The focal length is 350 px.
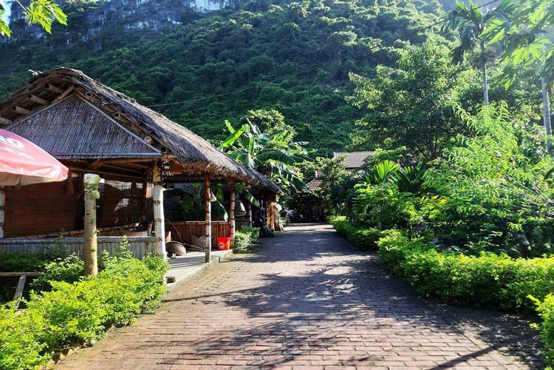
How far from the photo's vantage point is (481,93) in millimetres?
18062

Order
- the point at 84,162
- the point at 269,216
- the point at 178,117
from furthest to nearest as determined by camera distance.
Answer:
the point at 178,117 → the point at 269,216 → the point at 84,162

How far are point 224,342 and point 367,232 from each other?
9.94 metres

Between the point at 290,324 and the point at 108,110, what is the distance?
5918mm

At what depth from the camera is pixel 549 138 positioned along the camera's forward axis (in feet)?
23.3

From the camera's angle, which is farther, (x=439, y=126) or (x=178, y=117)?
(x=178, y=117)

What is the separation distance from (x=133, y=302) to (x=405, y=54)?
18467mm

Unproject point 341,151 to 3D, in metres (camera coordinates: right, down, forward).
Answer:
(7.73, -4.02, 41.59)

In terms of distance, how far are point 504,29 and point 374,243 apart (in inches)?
399

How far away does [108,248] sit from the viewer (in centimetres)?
729

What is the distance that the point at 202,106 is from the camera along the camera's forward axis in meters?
48.3

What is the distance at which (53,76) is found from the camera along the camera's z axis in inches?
303

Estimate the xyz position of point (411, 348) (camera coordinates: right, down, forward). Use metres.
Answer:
(1.69, 2.05, 4.37)

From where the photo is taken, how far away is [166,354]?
14.1ft

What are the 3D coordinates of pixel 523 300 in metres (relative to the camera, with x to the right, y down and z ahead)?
(3.97, 1.85, 5.61)

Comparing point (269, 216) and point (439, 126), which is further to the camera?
point (269, 216)

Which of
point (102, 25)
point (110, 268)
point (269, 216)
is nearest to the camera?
point (110, 268)

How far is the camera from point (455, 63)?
774 inches

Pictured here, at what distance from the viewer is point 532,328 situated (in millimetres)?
5000

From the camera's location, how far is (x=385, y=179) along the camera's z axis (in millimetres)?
12594

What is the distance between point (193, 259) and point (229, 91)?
145ft

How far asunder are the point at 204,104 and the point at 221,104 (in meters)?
2.34

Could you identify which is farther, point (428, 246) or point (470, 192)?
point (428, 246)
